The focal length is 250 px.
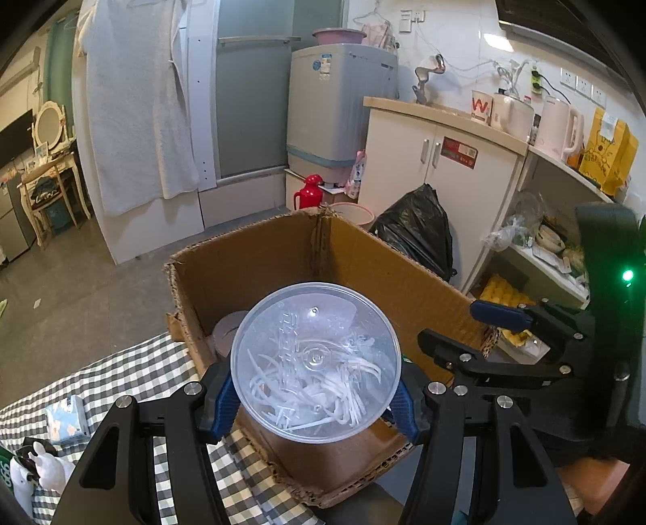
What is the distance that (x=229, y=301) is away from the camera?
1.050 ft

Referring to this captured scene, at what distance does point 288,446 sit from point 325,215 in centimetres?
29.2

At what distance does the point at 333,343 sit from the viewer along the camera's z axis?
0.282 ft

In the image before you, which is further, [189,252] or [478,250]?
[478,250]

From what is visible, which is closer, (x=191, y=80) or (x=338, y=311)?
(x=338, y=311)

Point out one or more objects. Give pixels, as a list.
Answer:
- clear tub (316, 368)

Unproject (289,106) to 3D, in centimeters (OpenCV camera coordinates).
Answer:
(-13.8, -99.7, 120.1)

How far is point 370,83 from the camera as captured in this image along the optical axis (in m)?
0.915

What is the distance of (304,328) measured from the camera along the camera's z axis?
3.46 inches

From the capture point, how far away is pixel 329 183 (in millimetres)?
1244

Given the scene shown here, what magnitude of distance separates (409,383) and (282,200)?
1.678 metres

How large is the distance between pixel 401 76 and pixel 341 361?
150.9 centimetres

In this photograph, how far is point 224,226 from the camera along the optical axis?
1.441 meters

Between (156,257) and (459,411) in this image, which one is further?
(156,257)

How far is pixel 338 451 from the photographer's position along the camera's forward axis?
0.223 metres

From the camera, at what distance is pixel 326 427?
0.072 metres

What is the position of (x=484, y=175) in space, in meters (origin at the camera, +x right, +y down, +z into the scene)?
(0.586, -0.350, 0.653)

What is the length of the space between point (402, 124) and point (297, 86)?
666 mm
